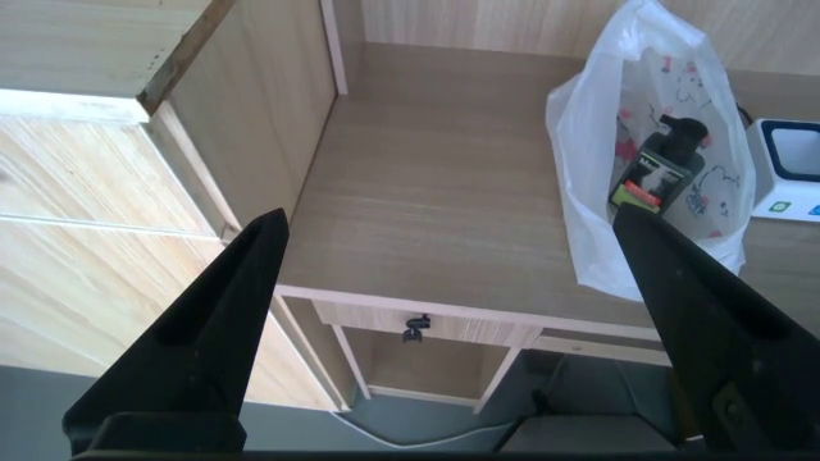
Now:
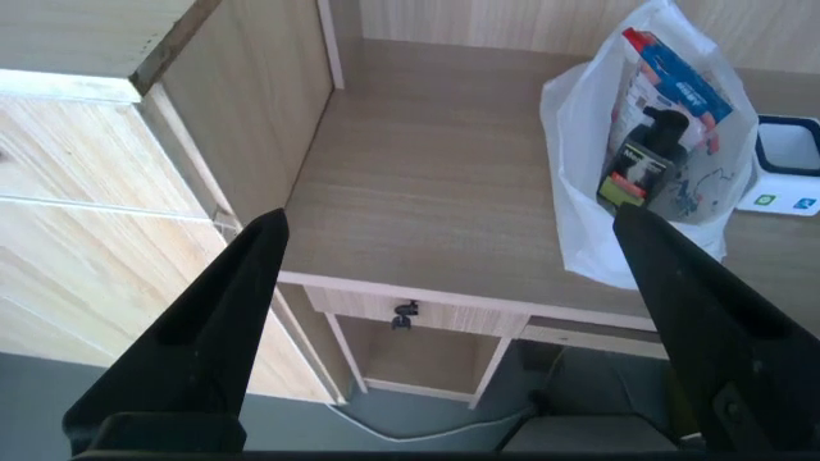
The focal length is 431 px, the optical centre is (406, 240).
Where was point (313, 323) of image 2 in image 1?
[318, 334]
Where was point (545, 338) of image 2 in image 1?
[556, 348]
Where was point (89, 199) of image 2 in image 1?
[90, 217]
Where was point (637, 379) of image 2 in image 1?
[641, 381]
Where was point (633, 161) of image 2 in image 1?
[649, 170]
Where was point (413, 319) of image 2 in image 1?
[424, 331]
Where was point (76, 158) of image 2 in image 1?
[78, 177]
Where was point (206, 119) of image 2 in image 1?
[214, 135]
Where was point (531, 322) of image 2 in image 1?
[543, 333]
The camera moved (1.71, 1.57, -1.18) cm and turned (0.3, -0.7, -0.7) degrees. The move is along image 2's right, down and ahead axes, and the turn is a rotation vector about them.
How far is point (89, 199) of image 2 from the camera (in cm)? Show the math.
In image 1: (90, 217)
Lens distortion: small
Without the rotation = (90, 217) rotated by (-0.3, 0.7, 0.7) degrees = (98, 216)
Disparity in y = 216 - 199 = 17 px
Pixels from centre = 216 - 240 = -24 px
Depth = (focal length * move down - pixels from centre * move ahead) / disparity = (431 * 1.57 - (-24) * (-1.18)) / 17 = (676.67 - 28.32) / 17 = 648.35 / 17 = 38.1 cm
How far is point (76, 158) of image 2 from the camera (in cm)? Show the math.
In image 1: (78, 177)
Lens distortion: small
Without the rotation = (78, 177) rotated by (-0.3, 0.7, 0.7) degrees = (87, 176)
Disparity in y = 176 - 158 = 18 px
Pixels from centre = 176 - 240 = -64 px
Depth = (focal length * move down - pixels from centre * move ahead) / disparity = (431 * 1.57 - (-64) * (-1.18)) / 18 = (676.67 - 75.52) / 18 = 601.15 / 18 = 33.4 cm
